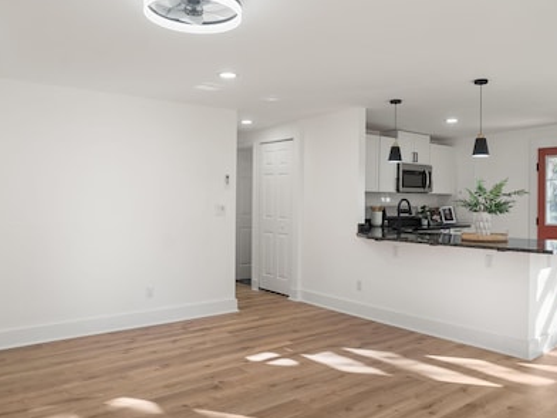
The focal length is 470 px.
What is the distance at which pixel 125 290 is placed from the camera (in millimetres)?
5062

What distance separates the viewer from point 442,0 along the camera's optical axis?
253cm

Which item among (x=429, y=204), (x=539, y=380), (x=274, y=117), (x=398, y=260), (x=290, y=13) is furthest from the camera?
(x=429, y=204)

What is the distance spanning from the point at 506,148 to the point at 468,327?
3.72 meters

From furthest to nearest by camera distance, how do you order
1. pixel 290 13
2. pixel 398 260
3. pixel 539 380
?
1. pixel 398 260
2. pixel 539 380
3. pixel 290 13

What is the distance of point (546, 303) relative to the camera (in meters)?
4.12

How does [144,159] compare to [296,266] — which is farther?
[296,266]

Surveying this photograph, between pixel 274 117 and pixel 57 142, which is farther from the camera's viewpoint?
pixel 274 117

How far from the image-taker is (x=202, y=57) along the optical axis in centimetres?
367

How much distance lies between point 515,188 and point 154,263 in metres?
5.27

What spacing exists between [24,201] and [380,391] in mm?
3571

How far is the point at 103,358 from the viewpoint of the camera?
13.4ft

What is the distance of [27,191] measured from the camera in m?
4.53

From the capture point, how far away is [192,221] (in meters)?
5.47

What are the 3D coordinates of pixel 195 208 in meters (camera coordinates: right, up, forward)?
(-0.95, 0.01, 5.49)

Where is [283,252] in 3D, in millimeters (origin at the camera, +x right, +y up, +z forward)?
(81, -613, 6685)

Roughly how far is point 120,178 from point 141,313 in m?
1.45

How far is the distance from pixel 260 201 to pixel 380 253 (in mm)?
2396

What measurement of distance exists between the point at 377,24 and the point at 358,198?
111 inches

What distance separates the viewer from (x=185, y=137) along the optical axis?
17.7ft

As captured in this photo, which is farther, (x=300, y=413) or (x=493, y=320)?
(x=493, y=320)

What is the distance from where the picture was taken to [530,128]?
6.65 m

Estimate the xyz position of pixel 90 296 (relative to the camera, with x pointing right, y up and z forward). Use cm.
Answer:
(-188, -88, 486)
